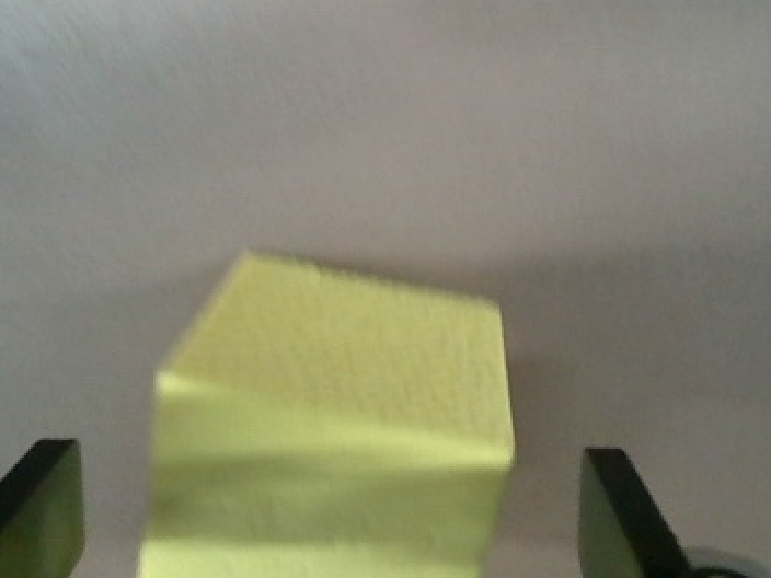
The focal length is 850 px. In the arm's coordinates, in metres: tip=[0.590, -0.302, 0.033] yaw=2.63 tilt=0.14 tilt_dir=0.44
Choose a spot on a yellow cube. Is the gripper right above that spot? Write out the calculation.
Yellow cube: pixel (327, 489)
Where the gripper would land: (332, 492)
Error right in the picture ≈ 0.002 m
Error up in the picture ≈ 0.015 m
Picture right, in the arm's axes = (cos(yaw), sin(yaw)) = (cos(2.63), sin(2.63)) = (-0.872, 0.490)
Picture up, in the arm's axes = (-sin(yaw), cos(yaw)) = (-0.490, -0.872)
Move = error right · picture right + error up · picture up = 0.002 · (-0.872, 0.490) + 0.015 · (-0.490, -0.872) = (-0.009, -0.012) m
Target = tip + move = (0.590, -0.302) + (-0.009, -0.012) = (0.581, -0.314) m
Length of the move = √((-0.009)² + (-0.012)²) = 0.015 m
Lined up (within 0.02 m)? 0.015 < 0.02, so yes
